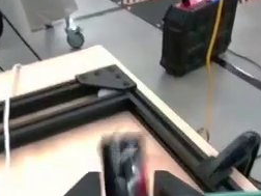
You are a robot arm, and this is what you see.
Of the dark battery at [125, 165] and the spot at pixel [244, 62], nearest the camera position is the dark battery at [125, 165].
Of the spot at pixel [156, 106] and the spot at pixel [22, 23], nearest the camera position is the spot at pixel [156, 106].
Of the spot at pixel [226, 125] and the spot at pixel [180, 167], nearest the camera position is the spot at pixel [180, 167].
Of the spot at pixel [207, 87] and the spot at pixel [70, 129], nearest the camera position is the spot at pixel [70, 129].
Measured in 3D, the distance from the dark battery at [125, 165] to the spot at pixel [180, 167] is 25.5 cm.
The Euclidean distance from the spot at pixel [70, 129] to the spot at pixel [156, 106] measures 10.5 cm.
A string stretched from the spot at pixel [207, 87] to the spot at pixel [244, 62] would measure 40.5 cm.
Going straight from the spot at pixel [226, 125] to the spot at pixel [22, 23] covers 131.5 cm.
